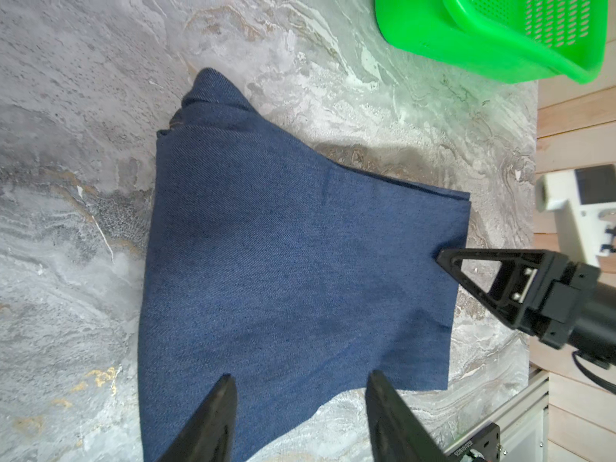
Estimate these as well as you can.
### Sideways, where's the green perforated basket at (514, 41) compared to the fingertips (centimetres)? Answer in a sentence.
The off-center distance of the green perforated basket at (514, 41) from the gripper centerline is 20.5 centimetres to the right.

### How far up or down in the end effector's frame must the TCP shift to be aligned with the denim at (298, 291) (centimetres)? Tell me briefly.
You'd move 3.2 centimetres down.

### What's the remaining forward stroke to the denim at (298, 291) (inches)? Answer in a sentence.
The remaining forward travel before the fingers are even with the denim at (298, 291) is 3.7 inches.

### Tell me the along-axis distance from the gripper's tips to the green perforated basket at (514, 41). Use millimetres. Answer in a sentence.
To be level with the green perforated basket at (514, 41), the gripper must still advance 230 millimetres.

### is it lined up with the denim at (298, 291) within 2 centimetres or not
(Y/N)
N

